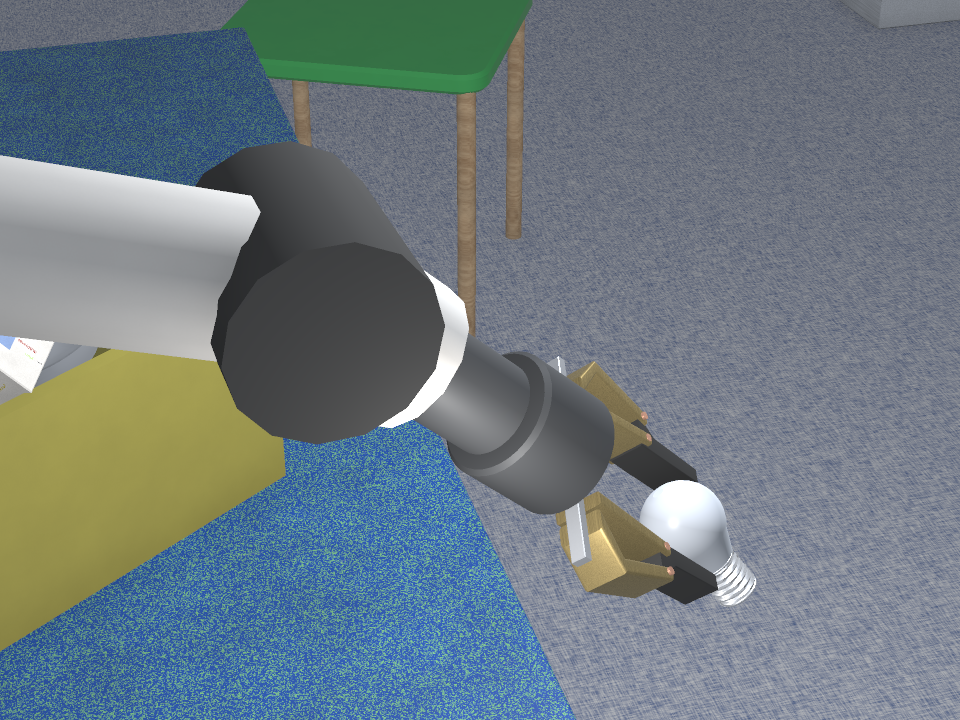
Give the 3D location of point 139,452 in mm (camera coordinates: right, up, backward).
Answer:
(-233, -63, -1153)

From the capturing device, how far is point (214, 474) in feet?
4.01

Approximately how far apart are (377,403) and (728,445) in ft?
5.75

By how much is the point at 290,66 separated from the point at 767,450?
0.89 m

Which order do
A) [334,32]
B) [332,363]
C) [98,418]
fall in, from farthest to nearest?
[334,32] → [98,418] → [332,363]

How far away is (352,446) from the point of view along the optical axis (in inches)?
51.91

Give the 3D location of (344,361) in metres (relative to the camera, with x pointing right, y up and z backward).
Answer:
(-0.058, -0.001, -0.717)

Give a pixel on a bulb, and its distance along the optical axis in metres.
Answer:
(699,535), 0.925 metres

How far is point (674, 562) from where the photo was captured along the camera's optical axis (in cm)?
89.2

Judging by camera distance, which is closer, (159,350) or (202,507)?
(159,350)

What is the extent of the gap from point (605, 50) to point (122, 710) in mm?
2871

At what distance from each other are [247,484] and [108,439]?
154 mm

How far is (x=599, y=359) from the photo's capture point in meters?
2.64

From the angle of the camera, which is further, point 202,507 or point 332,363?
point 202,507

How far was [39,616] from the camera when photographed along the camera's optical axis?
44.61 inches

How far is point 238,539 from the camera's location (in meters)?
1.22

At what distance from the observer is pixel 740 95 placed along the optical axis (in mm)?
3530

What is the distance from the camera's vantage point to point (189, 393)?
1.17 meters
